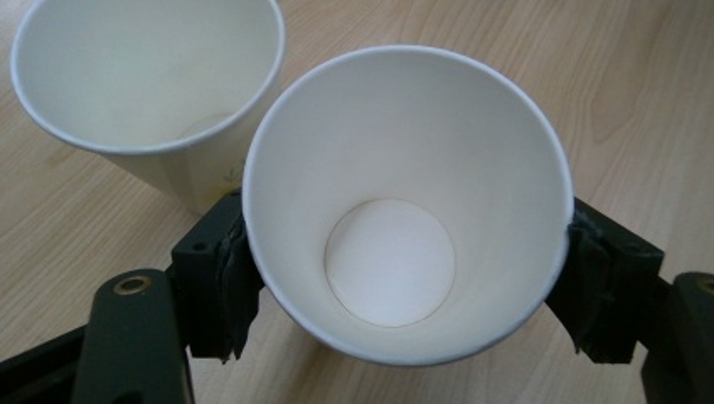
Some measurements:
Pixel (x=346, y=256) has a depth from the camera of 14.3 centimeters.
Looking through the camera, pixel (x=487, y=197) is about 10.6 centimeters away.
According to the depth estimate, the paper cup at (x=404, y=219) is 14.9 centimeters from the camera.
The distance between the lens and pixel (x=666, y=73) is 21.4 centimeters.
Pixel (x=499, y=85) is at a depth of 8.7 centimeters.
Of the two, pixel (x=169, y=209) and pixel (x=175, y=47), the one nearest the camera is pixel (x=175, y=47).
